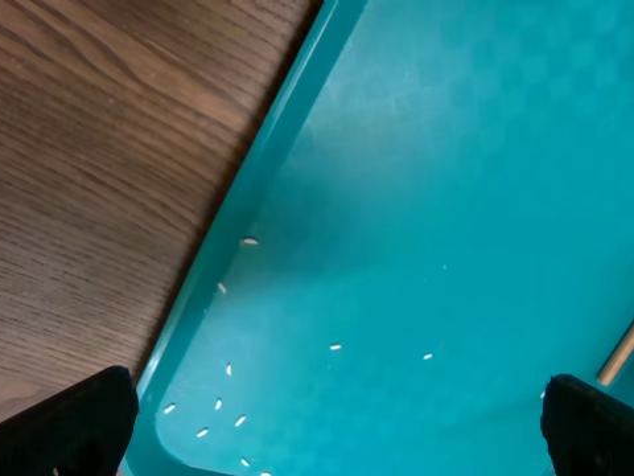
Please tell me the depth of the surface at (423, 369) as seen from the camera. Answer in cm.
24.3
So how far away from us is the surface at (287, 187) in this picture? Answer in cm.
19.1
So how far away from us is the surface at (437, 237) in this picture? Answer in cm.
21.4
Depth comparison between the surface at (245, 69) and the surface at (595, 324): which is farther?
surface at (595, 324)
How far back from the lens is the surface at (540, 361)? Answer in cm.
25.9
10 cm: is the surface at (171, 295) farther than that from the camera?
Yes.
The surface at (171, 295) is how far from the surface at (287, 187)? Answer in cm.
7.4
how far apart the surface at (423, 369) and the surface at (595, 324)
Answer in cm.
11.5
